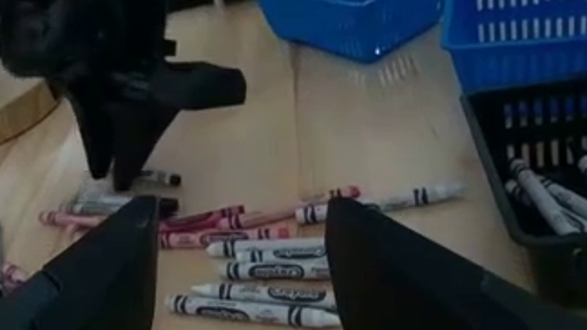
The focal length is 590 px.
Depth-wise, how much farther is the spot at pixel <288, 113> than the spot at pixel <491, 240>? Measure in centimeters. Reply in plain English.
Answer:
It's 13.4 cm farther away.
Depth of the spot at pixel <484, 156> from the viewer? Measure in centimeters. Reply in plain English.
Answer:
Roughly 28.2 cm from the viewpoint.
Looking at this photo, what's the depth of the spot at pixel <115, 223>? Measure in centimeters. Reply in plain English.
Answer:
I'd estimate 8.9 cm.
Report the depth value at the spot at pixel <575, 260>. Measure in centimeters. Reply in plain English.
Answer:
Close to 24.7 cm.
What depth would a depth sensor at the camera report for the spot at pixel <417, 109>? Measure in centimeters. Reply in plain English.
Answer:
It's about 41.5 cm away.
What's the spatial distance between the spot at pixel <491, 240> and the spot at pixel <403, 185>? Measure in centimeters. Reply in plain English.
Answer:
About 6.1 cm.
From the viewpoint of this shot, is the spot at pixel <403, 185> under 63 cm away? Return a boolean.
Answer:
True
